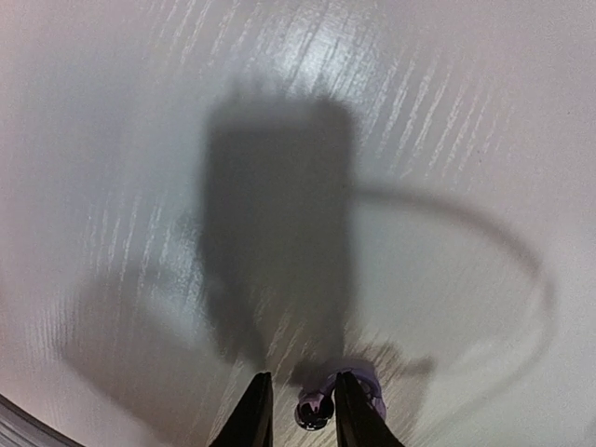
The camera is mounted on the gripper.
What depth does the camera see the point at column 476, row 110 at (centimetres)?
It's 7.4 centimetres away.
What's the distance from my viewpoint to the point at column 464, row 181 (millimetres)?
Somewhere near 80 millimetres.
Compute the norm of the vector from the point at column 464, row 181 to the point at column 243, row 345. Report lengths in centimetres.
That's roughly 8.4 centimetres.
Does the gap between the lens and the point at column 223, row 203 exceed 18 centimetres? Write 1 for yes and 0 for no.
0
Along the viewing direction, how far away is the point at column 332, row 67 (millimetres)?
About 71 millimetres.
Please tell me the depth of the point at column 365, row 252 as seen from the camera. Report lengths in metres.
Roughly 0.086 metres from the viewpoint.
